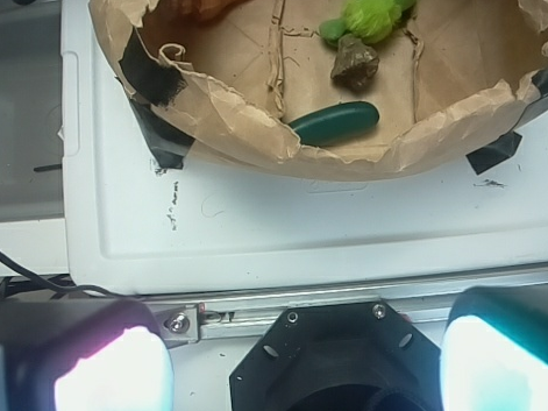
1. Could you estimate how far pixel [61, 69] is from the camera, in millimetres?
317 millimetres from the camera.
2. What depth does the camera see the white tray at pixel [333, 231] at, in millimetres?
The white tray at pixel [333, 231] sits about 290 millimetres away.
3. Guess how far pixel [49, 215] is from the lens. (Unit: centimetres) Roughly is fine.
About 32 centimetres.
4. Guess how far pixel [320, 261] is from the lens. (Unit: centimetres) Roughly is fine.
Approximately 29 centimetres.
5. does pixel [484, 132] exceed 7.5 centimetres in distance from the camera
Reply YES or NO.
YES.
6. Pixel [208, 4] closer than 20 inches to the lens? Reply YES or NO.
YES.
